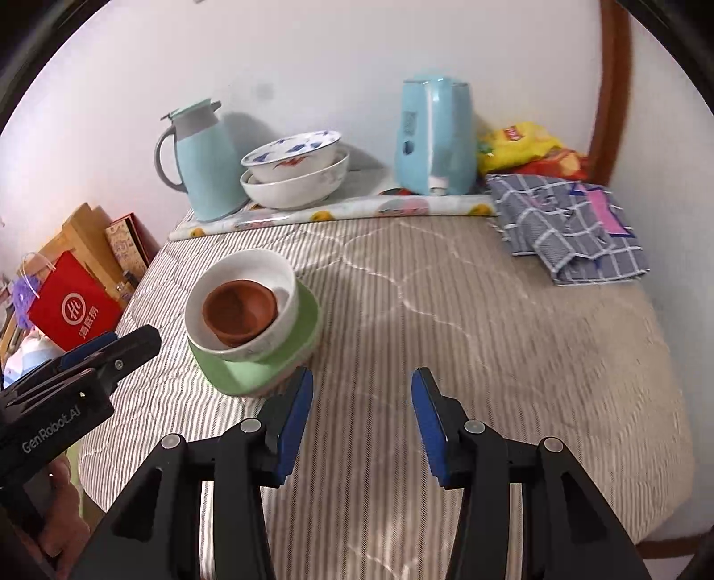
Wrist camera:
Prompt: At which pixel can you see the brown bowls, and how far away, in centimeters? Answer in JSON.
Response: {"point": [238, 310], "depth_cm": 25.3}

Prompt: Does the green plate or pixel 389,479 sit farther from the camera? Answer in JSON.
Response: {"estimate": "green plate"}

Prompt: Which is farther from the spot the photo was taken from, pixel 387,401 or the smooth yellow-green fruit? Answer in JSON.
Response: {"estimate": null}

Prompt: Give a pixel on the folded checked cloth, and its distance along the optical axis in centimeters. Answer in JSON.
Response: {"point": [566, 228], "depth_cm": 30.4}

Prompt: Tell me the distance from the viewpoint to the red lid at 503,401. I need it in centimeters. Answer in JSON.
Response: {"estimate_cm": null}

